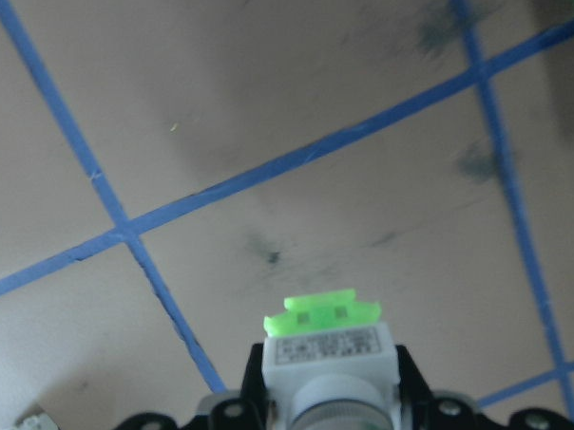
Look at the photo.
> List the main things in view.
Blue lines, pale surface, white device with green top, black gripper parts
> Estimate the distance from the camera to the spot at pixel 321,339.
About 0.130 metres.
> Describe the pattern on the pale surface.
Blue lines cross to form a grid, with a few dark smudges between them.
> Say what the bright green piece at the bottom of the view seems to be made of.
Plastic
